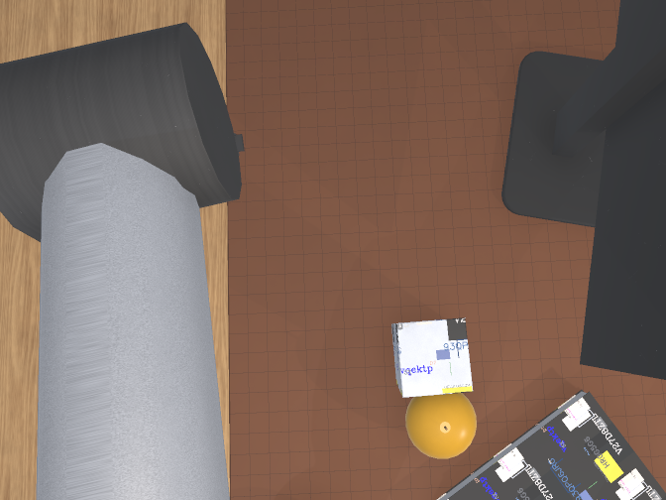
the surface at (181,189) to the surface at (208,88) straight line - 7.6 centimetres.
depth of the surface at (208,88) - 33.6 centimetres.
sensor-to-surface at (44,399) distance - 24.7 centimetres.
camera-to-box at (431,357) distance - 50.4 centimetres.
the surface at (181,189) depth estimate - 30.2 centimetres.
